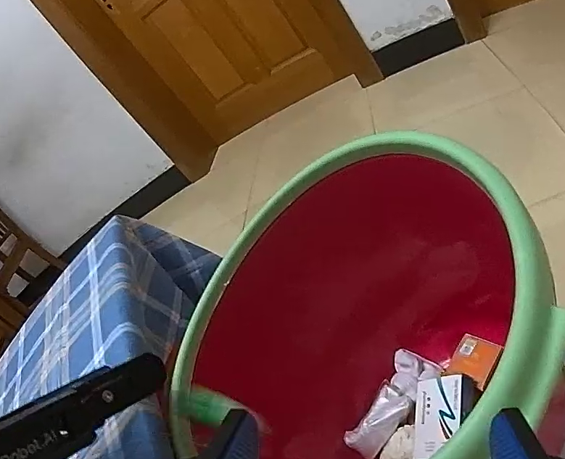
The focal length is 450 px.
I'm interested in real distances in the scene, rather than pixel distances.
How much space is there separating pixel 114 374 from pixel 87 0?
2.031 m

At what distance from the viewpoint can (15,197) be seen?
2166 mm

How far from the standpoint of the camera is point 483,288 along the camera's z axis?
34.9 cm

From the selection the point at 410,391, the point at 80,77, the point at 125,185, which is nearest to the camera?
the point at 410,391

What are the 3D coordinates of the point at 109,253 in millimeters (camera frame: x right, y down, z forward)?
(-179, 19, 436)

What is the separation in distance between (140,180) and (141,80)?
49.6 cm

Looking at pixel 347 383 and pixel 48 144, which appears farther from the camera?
pixel 48 144

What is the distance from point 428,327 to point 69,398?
361 mm

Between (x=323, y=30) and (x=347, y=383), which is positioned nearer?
(x=347, y=383)

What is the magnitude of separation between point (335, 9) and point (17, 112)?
151.2 centimetres

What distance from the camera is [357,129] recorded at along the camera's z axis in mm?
1511

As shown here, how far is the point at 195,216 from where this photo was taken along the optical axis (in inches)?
71.74

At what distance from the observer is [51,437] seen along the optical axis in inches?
4.66

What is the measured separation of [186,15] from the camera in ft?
5.815

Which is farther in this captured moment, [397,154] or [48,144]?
[48,144]

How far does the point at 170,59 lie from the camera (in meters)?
1.917

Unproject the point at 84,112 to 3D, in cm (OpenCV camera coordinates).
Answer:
(-92.4, -55.6, 187.0)

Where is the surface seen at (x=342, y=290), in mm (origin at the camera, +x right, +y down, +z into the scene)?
(52, 53, 381)

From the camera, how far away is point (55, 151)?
2000mm

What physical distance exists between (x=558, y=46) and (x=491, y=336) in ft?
4.337

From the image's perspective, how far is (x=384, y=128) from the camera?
141.2cm

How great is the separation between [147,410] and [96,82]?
6.149 feet

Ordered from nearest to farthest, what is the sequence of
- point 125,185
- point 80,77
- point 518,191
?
1. point 518,191
2. point 80,77
3. point 125,185
